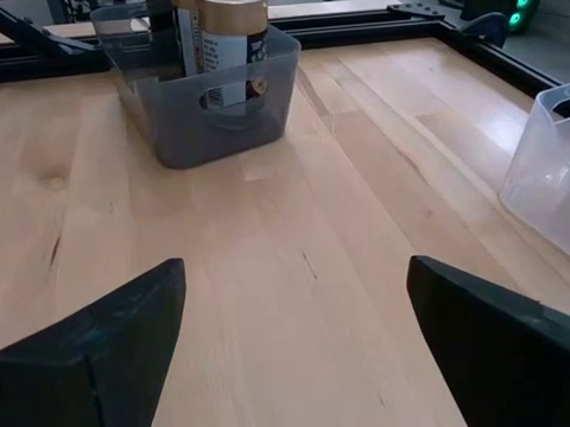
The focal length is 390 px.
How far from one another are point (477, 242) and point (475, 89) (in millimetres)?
245

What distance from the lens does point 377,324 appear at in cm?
22.8

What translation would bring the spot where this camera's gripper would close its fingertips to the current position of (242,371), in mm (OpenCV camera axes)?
(-26, 65, 94)

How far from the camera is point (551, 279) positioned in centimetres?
25.8

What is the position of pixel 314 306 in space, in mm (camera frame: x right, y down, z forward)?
(17, 56, 235)

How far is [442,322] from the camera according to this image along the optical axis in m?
0.093

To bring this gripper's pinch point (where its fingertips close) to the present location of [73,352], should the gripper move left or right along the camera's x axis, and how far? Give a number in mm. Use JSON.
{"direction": "left", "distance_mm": 36}

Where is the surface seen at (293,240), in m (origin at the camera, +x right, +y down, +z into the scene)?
(0.006, 0.019, 0.273)

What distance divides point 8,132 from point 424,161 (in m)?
0.390

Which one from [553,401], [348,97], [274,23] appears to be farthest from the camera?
[274,23]

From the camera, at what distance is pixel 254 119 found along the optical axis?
33.2 centimetres

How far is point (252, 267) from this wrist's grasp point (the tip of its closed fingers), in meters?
0.147

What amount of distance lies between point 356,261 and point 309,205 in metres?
0.061

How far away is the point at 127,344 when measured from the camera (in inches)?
2.78

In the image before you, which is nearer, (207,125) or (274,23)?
(207,125)

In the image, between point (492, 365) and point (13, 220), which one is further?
point (13, 220)

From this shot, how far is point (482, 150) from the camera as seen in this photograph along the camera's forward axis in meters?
0.361

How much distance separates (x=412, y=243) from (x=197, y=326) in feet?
0.507

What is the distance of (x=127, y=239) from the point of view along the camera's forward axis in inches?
10.50

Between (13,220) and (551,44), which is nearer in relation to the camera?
(13,220)

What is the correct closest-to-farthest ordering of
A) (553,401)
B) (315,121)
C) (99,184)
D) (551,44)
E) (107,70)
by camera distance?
(553,401), (99,184), (315,121), (107,70), (551,44)

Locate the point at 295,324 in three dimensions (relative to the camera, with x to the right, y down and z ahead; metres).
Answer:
(0.005, 0.064, 0.225)

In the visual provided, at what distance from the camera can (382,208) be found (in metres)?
0.300

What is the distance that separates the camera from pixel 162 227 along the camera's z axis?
27.6 cm

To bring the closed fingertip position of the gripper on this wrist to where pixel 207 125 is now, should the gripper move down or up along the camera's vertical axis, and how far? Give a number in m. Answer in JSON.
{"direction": "up", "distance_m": 0.090}

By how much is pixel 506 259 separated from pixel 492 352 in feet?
0.724

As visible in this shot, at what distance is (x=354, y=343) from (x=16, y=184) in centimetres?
28.9
